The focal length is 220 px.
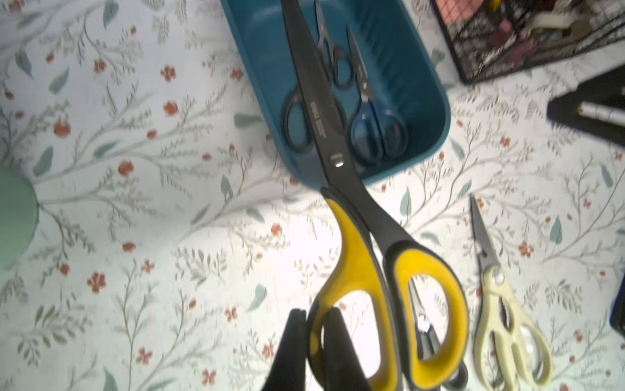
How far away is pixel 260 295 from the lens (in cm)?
22.0

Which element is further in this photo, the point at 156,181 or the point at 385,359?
the point at 156,181

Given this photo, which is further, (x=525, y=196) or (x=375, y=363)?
(x=525, y=196)

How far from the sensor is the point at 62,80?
0.751 feet

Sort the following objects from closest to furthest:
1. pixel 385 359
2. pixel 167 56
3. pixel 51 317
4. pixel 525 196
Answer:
pixel 385 359, pixel 51 317, pixel 167 56, pixel 525 196

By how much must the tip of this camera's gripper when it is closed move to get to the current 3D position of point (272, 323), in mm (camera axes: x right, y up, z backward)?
(-39, -68, -122)

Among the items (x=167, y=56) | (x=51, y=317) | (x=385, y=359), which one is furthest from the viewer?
(x=167, y=56)

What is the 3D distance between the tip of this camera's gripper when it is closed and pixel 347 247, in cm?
3.7

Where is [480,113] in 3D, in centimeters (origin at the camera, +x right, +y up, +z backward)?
(21.3, 9.7, -27.7)

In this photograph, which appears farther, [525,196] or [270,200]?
[525,196]

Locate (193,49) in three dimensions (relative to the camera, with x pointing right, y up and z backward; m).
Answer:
(-0.135, 0.156, -0.250)

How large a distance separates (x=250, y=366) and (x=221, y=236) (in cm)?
12.0

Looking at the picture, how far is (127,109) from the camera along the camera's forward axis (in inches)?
9.13

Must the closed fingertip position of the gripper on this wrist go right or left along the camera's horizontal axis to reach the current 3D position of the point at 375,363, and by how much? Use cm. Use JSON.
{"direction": "right", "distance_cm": 6.4}

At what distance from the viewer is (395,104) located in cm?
25.8

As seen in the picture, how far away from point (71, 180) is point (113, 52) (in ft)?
0.446

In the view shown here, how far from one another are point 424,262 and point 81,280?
29.1 centimetres

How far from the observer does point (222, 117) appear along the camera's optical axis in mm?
242

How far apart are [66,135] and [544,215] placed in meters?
0.538

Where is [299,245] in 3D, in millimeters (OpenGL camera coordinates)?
(-13, -50, -231)

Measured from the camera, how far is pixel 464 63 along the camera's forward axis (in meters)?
0.281

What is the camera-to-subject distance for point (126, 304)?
0.206m

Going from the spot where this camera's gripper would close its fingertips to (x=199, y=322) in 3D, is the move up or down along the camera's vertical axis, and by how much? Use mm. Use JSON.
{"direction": "down", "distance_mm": 64}

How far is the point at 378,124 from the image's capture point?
0.837ft

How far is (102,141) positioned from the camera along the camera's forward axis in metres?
0.224

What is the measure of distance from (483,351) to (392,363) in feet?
0.762

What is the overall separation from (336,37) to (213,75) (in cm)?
15.3
